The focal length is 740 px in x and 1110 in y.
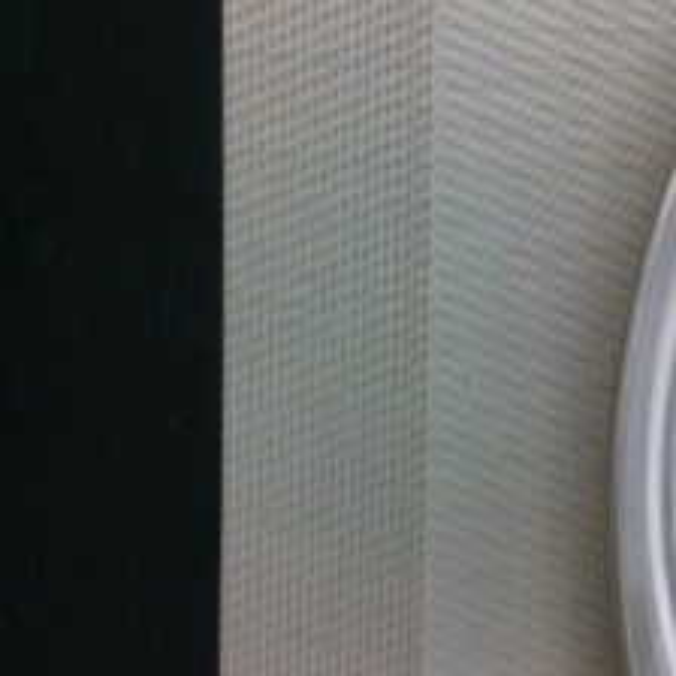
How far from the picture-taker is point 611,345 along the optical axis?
0.15 m

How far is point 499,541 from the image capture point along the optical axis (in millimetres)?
155

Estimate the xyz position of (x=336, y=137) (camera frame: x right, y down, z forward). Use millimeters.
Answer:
(-3, -27, 150)

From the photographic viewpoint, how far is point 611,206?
15.2 cm

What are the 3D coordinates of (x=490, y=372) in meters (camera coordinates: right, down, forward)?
(0.029, 0.005, 0.153)

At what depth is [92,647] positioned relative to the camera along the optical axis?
0.505ft

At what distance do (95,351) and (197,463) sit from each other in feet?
0.08

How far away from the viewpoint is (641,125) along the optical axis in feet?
0.50

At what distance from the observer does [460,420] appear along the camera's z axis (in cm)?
15.3

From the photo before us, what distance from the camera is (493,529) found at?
0.507 feet

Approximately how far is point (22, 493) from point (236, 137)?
0.07 m

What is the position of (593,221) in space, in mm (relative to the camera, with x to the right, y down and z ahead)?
(50, -16, 152)

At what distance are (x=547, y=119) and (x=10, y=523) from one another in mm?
122

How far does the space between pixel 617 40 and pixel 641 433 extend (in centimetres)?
5.3

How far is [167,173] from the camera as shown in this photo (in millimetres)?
150

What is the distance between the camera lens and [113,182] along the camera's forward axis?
0.15 m

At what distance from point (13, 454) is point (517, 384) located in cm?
10.3

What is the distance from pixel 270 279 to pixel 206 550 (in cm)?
4.0
